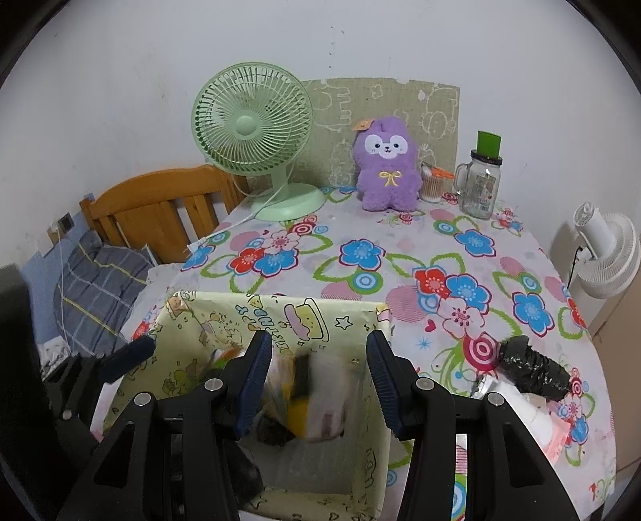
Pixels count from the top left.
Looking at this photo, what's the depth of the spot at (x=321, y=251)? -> I'd estimate 405 millimetres.
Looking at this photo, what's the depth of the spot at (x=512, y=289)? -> I'd estimate 288 millimetres.
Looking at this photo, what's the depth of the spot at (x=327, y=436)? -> I'd estimate 179 millimetres.
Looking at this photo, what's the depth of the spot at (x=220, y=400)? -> I'd estimate 71 millimetres.
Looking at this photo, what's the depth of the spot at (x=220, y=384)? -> I'd estimate 75 millimetres.
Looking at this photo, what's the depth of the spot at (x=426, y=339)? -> I'd estimate 257 millimetres.
